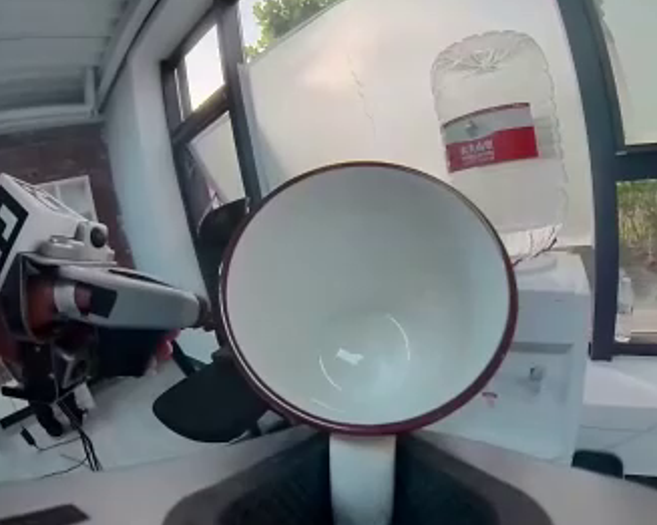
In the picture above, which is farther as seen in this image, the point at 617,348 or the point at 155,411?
the point at 155,411

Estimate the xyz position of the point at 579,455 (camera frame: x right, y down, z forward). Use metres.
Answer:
(0.766, 0.608, 0.646)

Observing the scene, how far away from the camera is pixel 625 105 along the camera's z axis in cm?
61.2

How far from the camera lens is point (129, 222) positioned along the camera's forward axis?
2.837m

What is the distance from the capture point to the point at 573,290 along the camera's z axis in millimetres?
417

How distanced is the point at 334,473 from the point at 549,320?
0.536 meters

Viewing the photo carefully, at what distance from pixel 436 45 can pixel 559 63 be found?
480 mm

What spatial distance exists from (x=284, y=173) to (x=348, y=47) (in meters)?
0.767

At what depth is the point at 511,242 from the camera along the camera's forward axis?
1.711ft

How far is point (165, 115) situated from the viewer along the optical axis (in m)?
2.390

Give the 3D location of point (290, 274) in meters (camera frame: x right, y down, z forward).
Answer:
(-0.013, 0.004, 0.101)

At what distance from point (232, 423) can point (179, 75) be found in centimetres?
273.8

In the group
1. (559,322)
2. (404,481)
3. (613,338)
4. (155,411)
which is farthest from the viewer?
(155,411)

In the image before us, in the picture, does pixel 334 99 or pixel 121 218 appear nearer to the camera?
pixel 334 99

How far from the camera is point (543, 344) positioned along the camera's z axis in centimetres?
46.7

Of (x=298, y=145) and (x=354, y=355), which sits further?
(x=298, y=145)

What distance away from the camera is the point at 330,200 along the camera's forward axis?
0.339 ft

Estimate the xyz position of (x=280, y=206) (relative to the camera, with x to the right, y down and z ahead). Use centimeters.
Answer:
(-1.7, -1.9, 10.3)

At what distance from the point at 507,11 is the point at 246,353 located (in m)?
1.355

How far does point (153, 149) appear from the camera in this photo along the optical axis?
231.9 cm

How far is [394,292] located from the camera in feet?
0.327

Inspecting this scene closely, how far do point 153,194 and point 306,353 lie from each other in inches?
106.57

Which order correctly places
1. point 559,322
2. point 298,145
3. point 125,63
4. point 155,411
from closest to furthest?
point 559,322 → point 155,411 → point 298,145 → point 125,63
